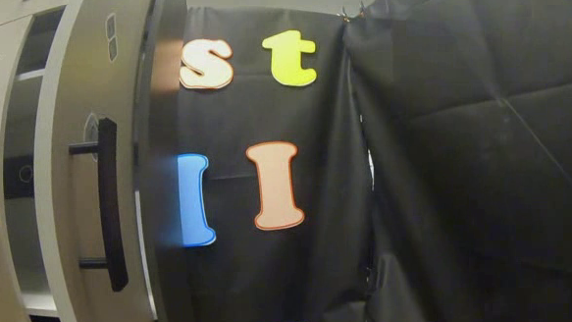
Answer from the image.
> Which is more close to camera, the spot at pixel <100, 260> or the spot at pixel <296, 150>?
The spot at pixel <100, 260>.
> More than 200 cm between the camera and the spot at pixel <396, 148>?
No.
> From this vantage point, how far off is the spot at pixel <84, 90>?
~21.9 cm.
